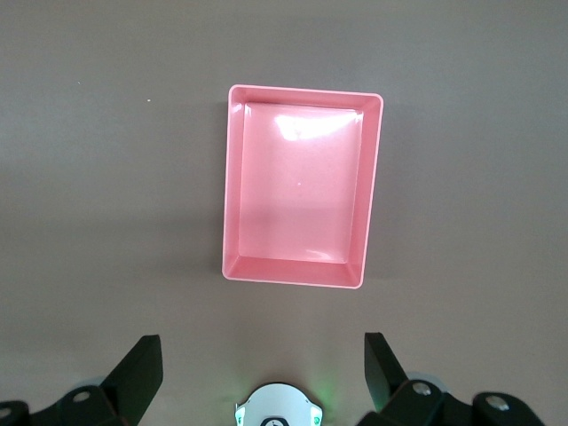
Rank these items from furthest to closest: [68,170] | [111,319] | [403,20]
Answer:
[111,319]
[68,170]
[403,20]

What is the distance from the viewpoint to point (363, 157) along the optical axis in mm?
613

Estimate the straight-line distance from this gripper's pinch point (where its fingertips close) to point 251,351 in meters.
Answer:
0.610

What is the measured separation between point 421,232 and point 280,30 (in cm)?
45.5

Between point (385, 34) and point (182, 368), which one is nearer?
point (385, 34)

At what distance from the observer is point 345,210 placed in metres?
0.661

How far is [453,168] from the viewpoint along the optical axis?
63.9 cm

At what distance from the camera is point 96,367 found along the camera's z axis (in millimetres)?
747

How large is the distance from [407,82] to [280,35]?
0.242 metres

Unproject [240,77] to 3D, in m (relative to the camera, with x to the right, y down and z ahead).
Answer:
(-0.082, -0.248, 0.621)

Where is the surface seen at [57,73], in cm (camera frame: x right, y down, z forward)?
(-42.3, -26.2, 63.0)

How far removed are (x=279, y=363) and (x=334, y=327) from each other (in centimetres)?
14.2

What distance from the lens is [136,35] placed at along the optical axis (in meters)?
0.612

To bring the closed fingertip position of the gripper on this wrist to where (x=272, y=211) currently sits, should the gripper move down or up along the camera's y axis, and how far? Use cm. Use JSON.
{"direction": "up", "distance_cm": 6.5}

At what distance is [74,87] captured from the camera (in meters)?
0.633

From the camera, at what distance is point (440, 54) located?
0.602m

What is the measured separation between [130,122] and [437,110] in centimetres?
56.8

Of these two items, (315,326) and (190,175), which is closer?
(190,175)

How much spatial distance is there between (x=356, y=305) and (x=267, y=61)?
50.0 cm

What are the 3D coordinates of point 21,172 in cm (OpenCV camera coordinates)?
(-51.9, -8.2, 66.8)

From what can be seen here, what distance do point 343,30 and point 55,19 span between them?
515 millimetres

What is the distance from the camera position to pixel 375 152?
0.546m

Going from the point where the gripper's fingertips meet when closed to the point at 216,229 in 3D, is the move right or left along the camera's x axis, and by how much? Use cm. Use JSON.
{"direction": "left", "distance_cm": 12.7}

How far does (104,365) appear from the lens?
2.445 ft

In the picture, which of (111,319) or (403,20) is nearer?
(403,20)

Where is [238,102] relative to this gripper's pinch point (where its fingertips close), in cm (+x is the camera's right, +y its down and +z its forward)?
(-7.0, -25.0, 42.0)

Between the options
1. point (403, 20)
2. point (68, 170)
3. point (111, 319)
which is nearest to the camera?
point (403, 20)
